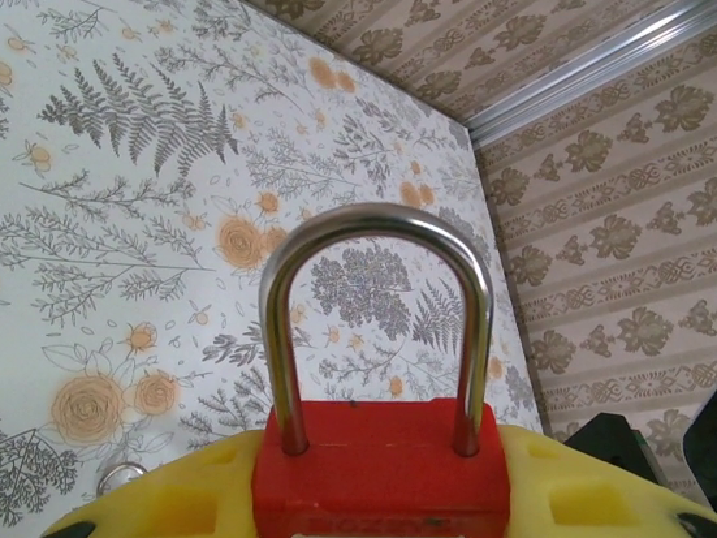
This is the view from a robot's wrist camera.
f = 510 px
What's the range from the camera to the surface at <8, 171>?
That's 0.316 m.

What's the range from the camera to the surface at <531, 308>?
That's 0.807 m.

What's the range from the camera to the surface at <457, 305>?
That's 0.650 m.

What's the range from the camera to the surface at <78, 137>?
That's 0.355 m.

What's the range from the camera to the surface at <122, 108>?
That's 0.388 m.

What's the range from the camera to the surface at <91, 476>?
That's 0.296 m.

